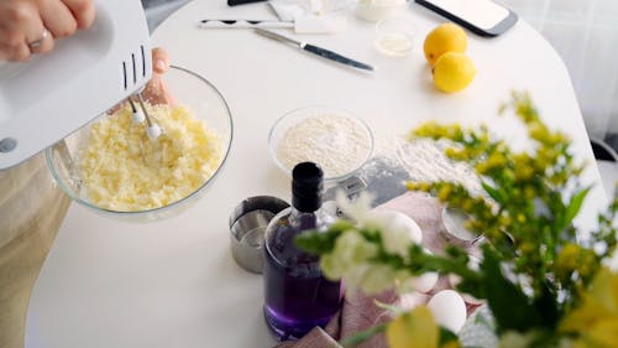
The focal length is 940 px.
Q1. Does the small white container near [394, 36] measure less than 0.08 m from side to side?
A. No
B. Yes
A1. B

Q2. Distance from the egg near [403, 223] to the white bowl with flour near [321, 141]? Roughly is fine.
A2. 0.2 m.

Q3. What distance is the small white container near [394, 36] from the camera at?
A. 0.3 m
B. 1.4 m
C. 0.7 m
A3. B

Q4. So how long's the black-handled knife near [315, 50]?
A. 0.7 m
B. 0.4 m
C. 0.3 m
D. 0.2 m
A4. D

